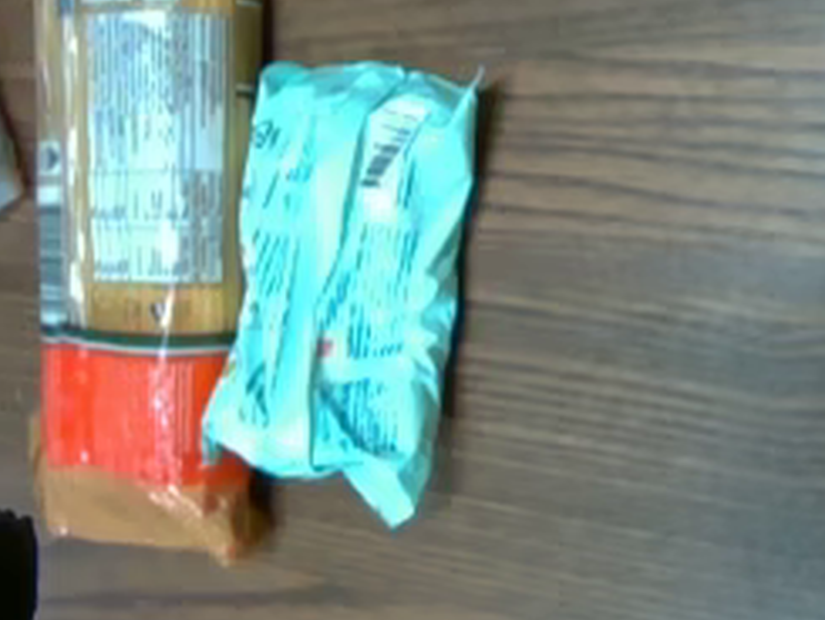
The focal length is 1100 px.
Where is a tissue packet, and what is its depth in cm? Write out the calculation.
Position in the image: (361, 166)
Opposite edges: (312, 477), (379, 65)
Size in pixels = √((379 − 312)² + (477 − 65)²) = 417 px
Real size ≈ 11.9 cm
Depth = focal length × real size ÷ size in pixels = 1100 × 11.9 ÷ 417 = 31.4 cm
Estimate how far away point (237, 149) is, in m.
0.332
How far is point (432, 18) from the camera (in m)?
0.329
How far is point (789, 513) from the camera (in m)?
0.285
